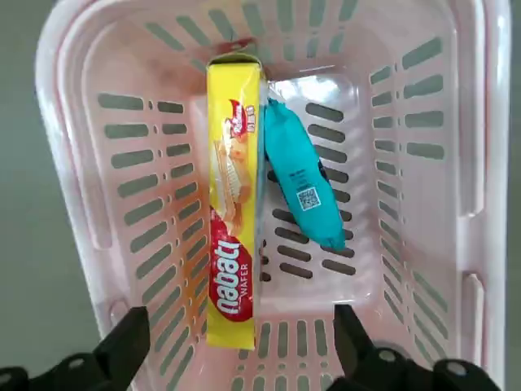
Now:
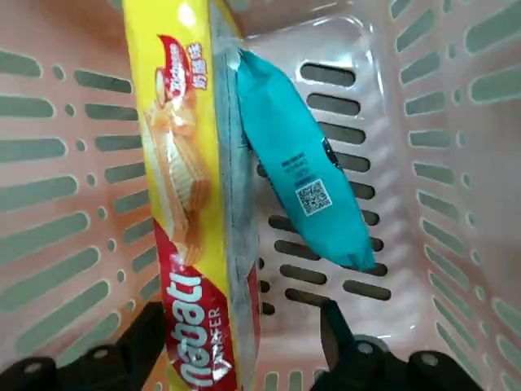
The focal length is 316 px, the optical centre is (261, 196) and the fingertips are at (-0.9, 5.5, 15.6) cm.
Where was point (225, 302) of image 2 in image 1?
[251, 261]
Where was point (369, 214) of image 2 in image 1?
[345, 213]
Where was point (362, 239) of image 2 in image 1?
[338, 229]
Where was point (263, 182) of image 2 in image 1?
[273, 185]
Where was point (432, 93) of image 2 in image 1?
[389, 140]
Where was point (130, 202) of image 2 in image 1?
[182, 191]
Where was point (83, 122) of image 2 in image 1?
[161, 137]
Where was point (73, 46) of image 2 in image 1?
[158, 86]
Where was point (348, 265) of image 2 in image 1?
[327, 246]
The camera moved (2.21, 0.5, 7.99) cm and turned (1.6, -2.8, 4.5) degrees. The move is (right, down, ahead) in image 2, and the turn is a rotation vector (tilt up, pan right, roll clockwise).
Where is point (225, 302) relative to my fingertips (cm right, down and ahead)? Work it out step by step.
Match in image 1: (251, 261)
Lens distortion: small
With the camera's turn undone = (251, 261) rotated by (-1.6, 2.8, -4.5) degrees = (272, 270)
Disparity in x = 272 - 225 = 47 px
Pixels from centre = 272 - 261 = 11 px
Depth = (focal length * move right - pixels from centre * move ahead) / disparity = (316 * 2.21 - 11 * 7.99) / 47 = (698.36 - 87.89) / 47 = 610.47 / 47 = 13.0 cm
Right of the camera = (x - centre x) * depth / focal length = (225 - 261) * 13.0 / 316 = -1.5 cm
Down from the camera = (y - centre y) * depth / focal length = (302 - 196) * 13.0 / 316 = 4.4 cm
From the fingertips = (right, down, depth) - fingertips = (-1.5, 4.4, 13.0) - (-0.9, 5.5, 15.6) = (-0.6, -1.1, -2.6) cm
Between the fingers? maybe
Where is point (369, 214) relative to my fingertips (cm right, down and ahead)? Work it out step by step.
Match in image 1: (345, 213)
Lens distortion: small
With the camera's turn undone = (345, 213) rotated by (-1.6, 2.8, -4.5) degrees = (363, 215)
Disparity in x = 363 - 369 = -6 px, too small to triangulate
Estimated depth: about 20.8 cm
Right of the camera = (x - centre x) * depth / focal length = (369 - 261) * 20.8 / 316 = 7.1 cm
Down from the camera = (y - centre y) * depth / focal length = (214 - 196) * 20.8 / 316 = 1.2 cm
From the fingertips = (right, down, depth) - fingertips = (7.1, 1.2, 20.8) - (-0.9, 5.5, 15.6) = (8.0, -4.3, 5.2) cm
Between the fingers? no
